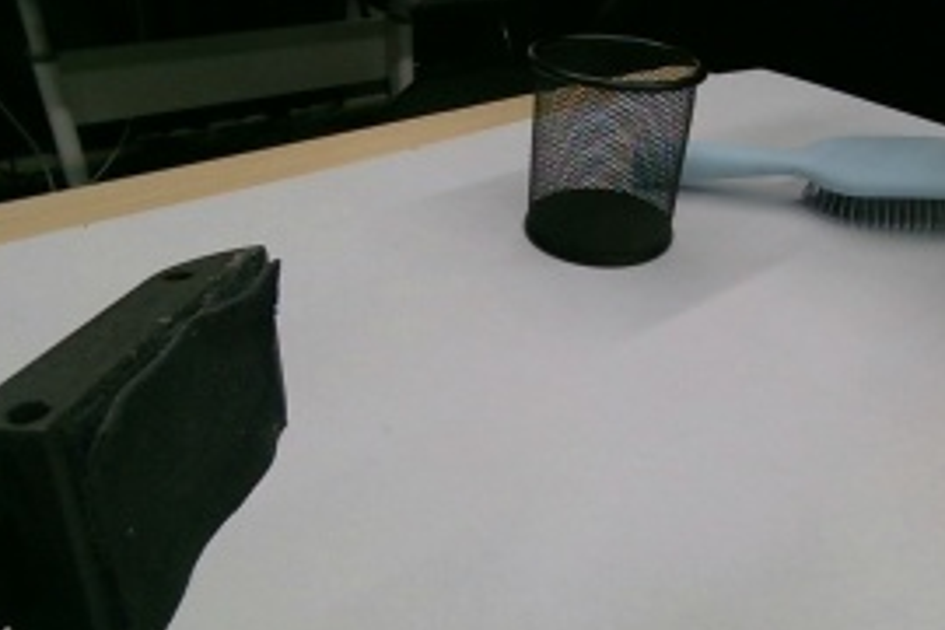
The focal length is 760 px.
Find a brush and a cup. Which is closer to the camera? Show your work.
Brush: at (894, 183), depth ≈ 43.6 cm
Cup: at (579, 218), depth ≈ 38.7 cm
Comparison: 38.7 < 43.6
Closer: cup
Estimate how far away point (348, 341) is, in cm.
32.9
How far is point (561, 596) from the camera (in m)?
0.229
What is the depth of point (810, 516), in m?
0.263
